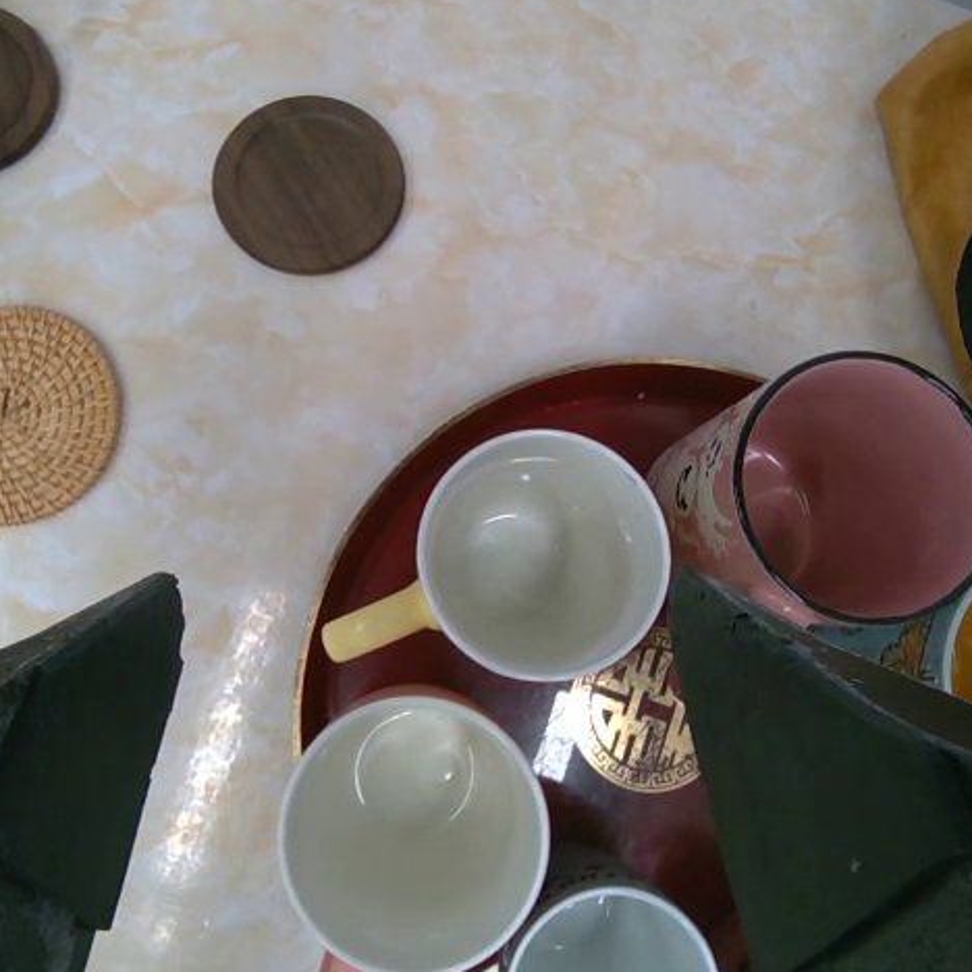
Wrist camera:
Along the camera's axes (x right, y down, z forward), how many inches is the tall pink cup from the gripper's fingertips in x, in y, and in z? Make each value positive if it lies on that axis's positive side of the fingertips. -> (6.5, -0.5, 7.4)
